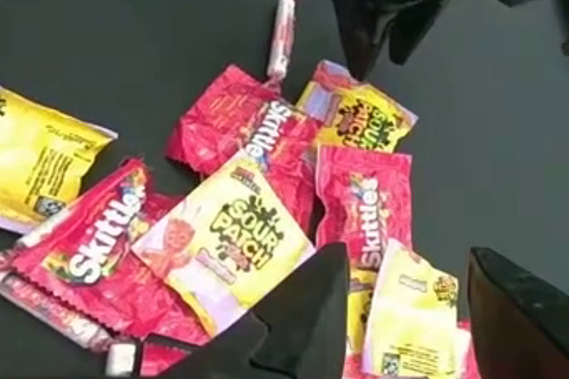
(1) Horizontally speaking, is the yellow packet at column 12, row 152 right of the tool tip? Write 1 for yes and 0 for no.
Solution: 0
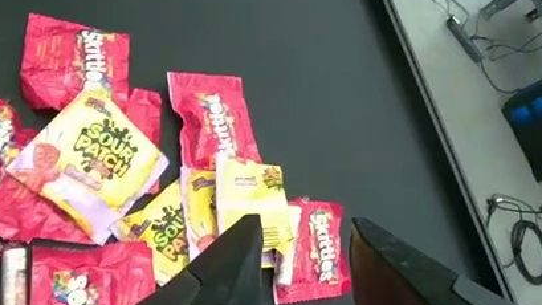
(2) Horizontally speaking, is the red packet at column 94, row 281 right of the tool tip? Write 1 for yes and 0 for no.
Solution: 0
